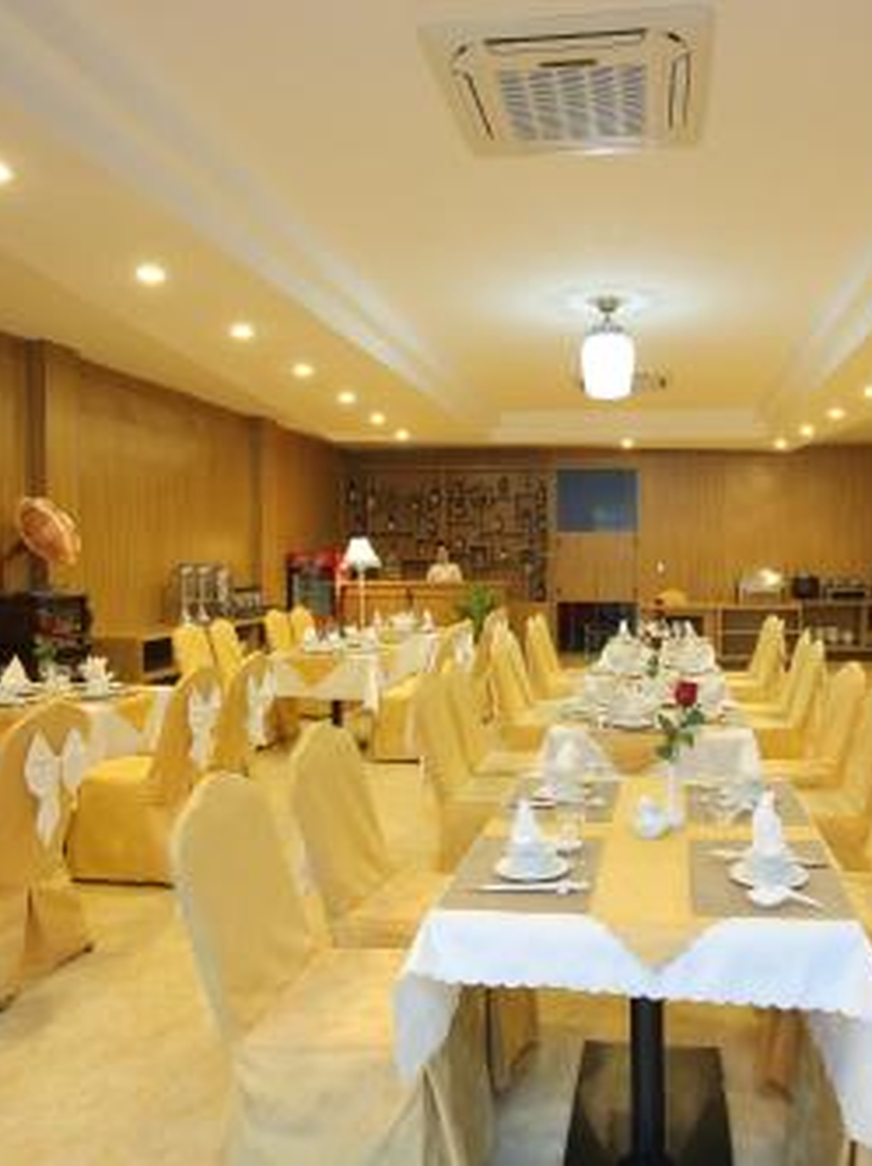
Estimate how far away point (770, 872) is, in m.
2.20
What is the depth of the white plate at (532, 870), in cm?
221.9
